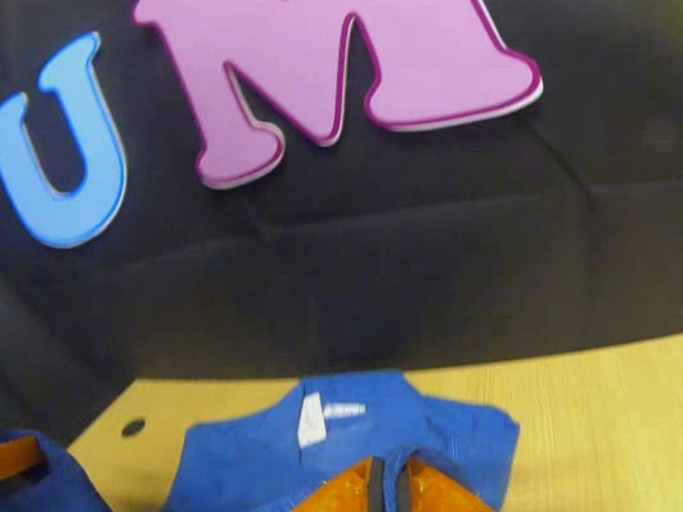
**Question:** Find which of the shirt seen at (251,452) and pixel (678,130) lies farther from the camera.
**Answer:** shirt seen at (251,452)

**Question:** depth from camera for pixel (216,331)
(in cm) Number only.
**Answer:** 55.5

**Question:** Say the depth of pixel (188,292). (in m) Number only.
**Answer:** 0.526

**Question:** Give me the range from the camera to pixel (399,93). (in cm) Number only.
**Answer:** 32.1

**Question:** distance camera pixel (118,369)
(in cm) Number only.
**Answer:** 70.6

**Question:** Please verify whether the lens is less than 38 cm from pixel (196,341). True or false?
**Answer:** False.

